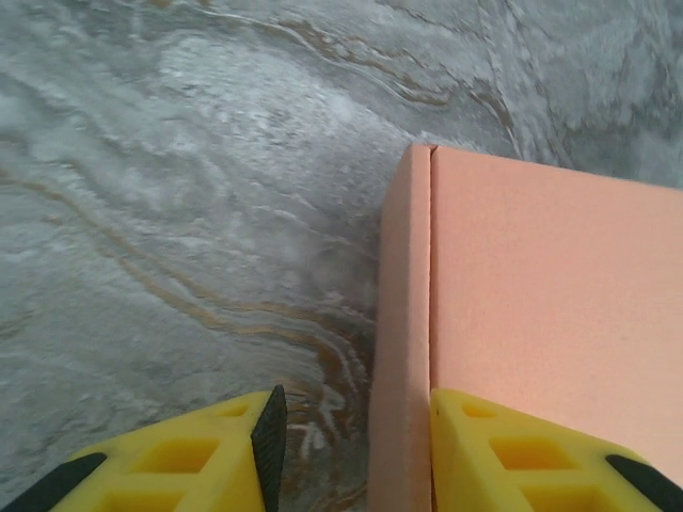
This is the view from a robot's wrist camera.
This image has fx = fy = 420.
> Looking at this photo, would you say the paper box at 555,288 is nearer to the camera than pixel 186,56?
Yes
> what is distance between pixel 211,349 and the paper box at 555,288
Answer in meters.
~0.095 m
> What is the distance between the camera and pixel 463,333, in meters?
~0.103 m
> Depth of pixel 211,349 from the viewer, in meters?
~0.113 m
> Distance of pixel 261,476 from the lens, in meters?
~0.075 m
> From the camera's point of view, is pixel 517,280 more than 0.083 m away?
Yes
> What's the camera's distance to pixel 238,325, in meters?
~0.119 m
